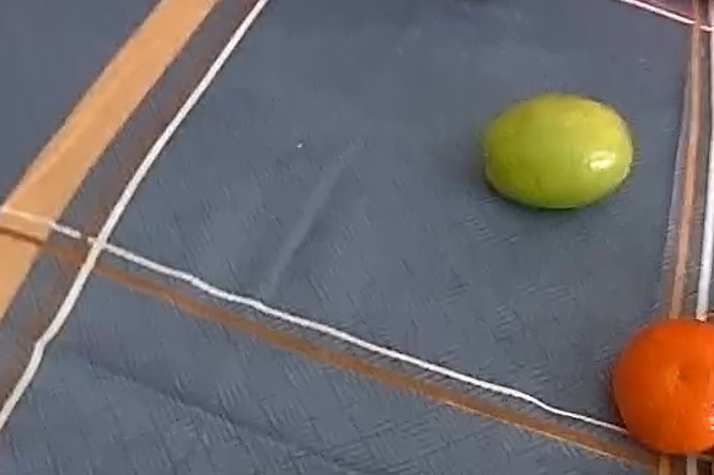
the green fruit at (x=552, y=147) span across - 5 cm.
sensor-to-tangerine at (x=681, y=376) distance - 20 cm.
